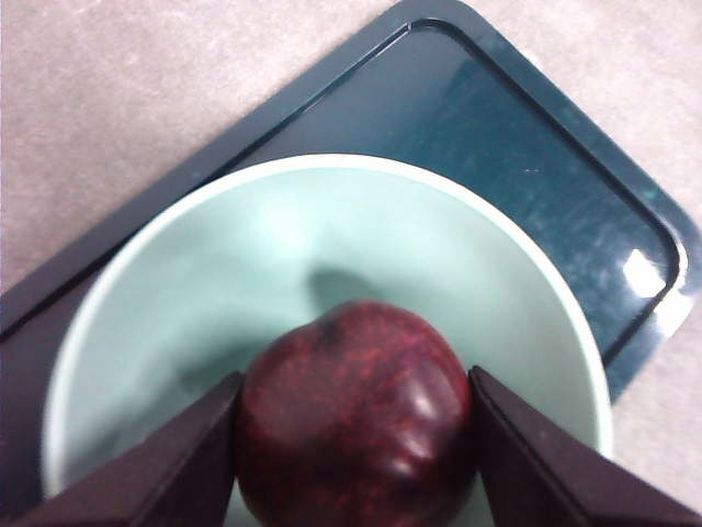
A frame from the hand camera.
The range from the camera to the point at (485,256) is 13.6 cm.
In this image, the depth of the dark tray seen at (527,144) is roughly 19.9 cm.
From the viewpoint of this photo, the plum seen at (357,422) is 9.3 cm away.
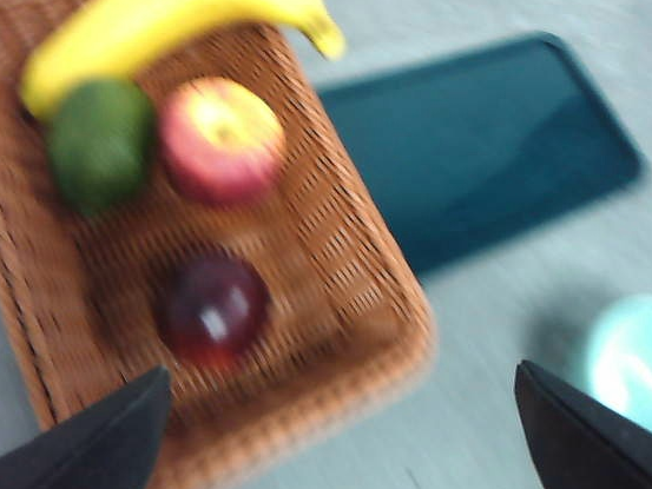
The range from the camera to the banana seen at (160,15) is 32.1 cm.
In this image, the depth of the green fruit seen at (101,144) is roughly 29.6 cm.
From the viewpoint of this photo, the plum seen at (212,311) is 26.7 cm away.
